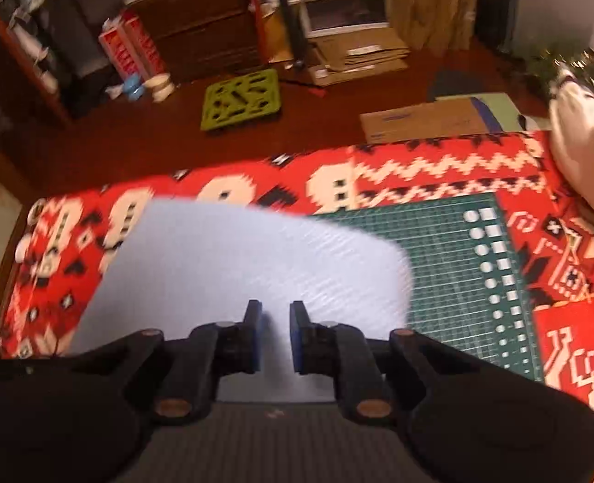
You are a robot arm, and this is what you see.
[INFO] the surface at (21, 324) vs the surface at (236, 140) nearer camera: surface at (21, 324)
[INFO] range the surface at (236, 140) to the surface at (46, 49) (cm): 112.1
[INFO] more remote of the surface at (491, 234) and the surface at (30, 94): surface at (30, 94)
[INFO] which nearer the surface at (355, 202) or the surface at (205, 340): surface at (205, 340)
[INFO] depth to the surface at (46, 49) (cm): 110.8
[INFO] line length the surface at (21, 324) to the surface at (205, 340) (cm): 46.0
